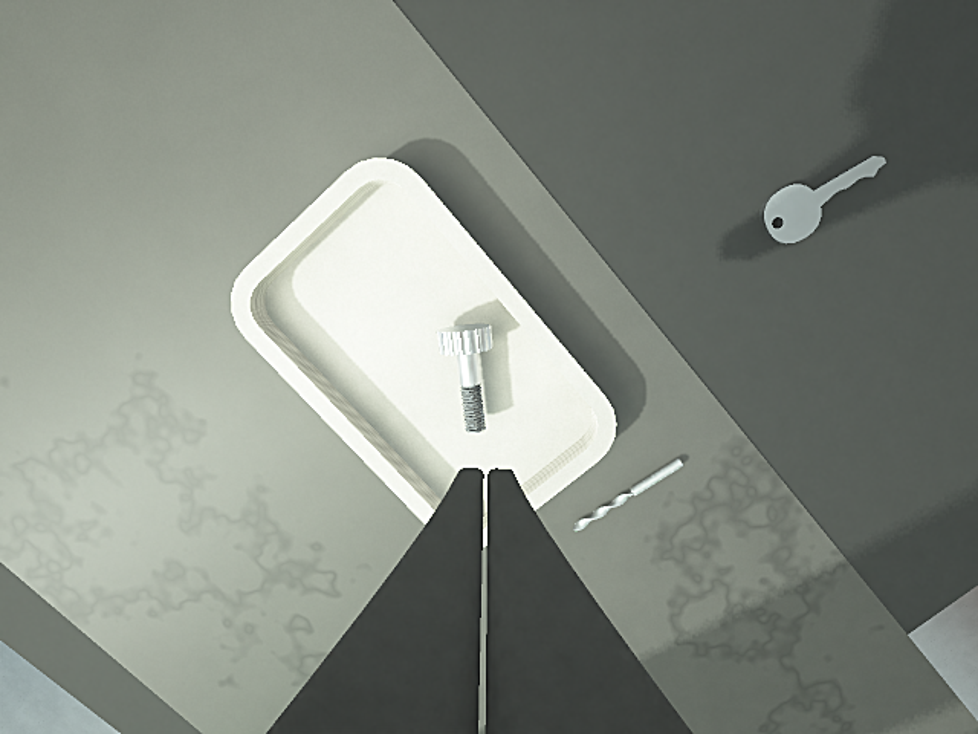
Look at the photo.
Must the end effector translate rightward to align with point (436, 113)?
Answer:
No.
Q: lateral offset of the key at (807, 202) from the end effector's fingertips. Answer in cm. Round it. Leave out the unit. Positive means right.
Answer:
11
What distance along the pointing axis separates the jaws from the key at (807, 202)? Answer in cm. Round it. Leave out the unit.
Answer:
9
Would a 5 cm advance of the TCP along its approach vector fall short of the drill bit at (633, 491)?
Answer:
Yes.
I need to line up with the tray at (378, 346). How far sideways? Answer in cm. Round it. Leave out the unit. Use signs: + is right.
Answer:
-4
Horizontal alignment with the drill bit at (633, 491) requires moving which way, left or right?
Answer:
right
